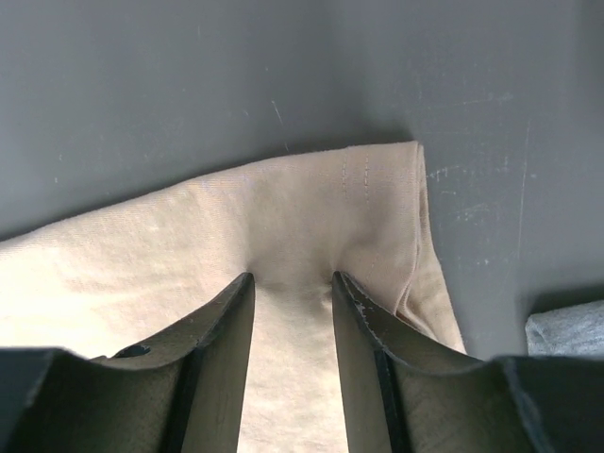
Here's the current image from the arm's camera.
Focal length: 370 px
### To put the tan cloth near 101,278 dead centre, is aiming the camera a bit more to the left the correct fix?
yes

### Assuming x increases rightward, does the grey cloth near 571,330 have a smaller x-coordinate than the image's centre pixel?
no

